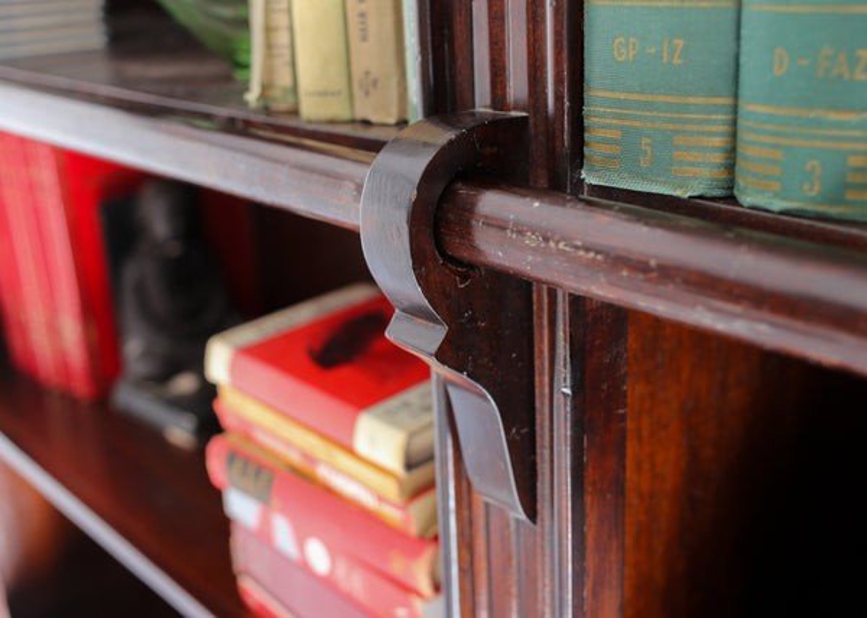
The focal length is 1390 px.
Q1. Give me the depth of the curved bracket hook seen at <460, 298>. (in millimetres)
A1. I'd say 542 millimetres.

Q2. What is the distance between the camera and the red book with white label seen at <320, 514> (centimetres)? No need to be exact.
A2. The depth is 77 centimetres.

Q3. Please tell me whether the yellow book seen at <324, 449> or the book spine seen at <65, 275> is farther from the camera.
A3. That would be the book spine.

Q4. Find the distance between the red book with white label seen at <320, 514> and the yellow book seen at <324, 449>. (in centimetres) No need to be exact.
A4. Straight line: 4 centimetres.

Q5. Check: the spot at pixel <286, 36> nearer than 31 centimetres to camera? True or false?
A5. false

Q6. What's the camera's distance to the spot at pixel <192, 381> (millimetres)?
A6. 1072 millimetres, roughly.

